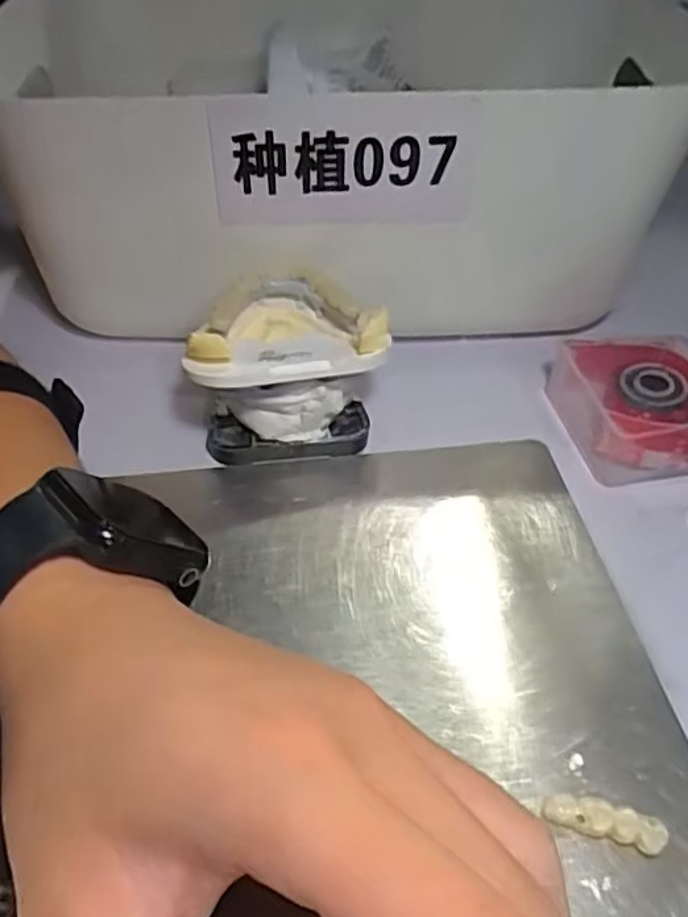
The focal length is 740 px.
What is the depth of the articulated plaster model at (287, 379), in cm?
30.7
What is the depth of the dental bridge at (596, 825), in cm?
20.3
